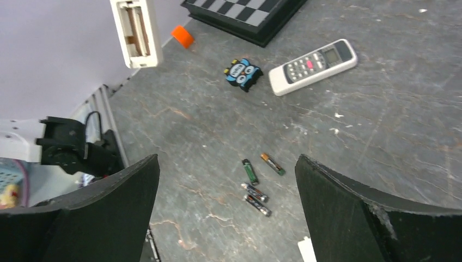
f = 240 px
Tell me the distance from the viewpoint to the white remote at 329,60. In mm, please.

364

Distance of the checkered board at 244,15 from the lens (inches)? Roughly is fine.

19

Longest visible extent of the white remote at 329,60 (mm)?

133

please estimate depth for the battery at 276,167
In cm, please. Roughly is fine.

34

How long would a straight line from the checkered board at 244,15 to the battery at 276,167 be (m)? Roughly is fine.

0.32

